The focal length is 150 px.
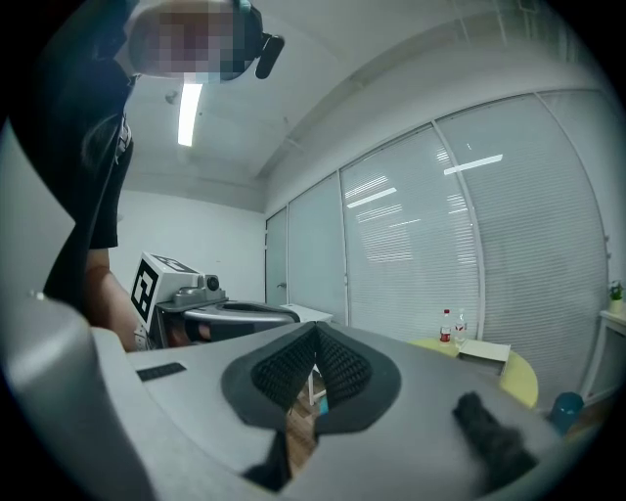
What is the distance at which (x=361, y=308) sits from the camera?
1.302 m

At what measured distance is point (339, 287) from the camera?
1508 millimetres

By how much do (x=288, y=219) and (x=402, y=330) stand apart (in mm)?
2138

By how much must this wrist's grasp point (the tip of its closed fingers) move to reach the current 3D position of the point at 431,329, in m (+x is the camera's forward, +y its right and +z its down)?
(0.729, 0.870, 0.538)

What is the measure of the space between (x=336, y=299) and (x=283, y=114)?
2671 mm

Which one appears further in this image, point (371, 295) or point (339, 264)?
point (339, 264)

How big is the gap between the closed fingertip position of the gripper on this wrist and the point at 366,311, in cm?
135.9

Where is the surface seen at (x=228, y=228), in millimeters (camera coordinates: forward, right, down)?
(2637, -1677, -398)

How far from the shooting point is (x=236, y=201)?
2.808 m

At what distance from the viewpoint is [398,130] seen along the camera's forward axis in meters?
1.077

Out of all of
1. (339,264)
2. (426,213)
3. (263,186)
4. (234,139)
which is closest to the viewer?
(426,213)

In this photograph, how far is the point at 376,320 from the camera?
117.7 cm

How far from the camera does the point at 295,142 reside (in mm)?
2361

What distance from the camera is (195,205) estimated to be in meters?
2.295

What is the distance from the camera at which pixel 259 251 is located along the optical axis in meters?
2.950

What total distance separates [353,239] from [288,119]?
6.906 ft

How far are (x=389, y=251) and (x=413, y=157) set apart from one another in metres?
0.867

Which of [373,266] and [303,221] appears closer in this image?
[373,266]

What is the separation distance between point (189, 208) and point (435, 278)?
3602mm

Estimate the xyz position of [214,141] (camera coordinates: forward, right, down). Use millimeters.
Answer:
(2002, -1784, -1928)

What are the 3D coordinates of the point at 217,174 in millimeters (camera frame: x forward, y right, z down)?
(2595, -2033, -1563)

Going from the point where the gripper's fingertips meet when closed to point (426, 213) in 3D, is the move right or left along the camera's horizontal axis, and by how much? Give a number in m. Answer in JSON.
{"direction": "right", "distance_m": 0.866}

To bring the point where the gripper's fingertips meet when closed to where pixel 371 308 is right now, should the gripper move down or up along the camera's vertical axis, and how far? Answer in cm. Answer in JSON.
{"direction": "down", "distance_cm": 48.8}

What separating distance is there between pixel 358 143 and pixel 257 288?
114.35 inches

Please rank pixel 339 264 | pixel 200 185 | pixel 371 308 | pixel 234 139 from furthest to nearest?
pixel 200 185 > pixel 234 139 > pixel 339 264 > pixel 371 308

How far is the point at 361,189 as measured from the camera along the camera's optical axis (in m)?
1.411

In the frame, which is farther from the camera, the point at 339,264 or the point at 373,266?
the point at 339,264
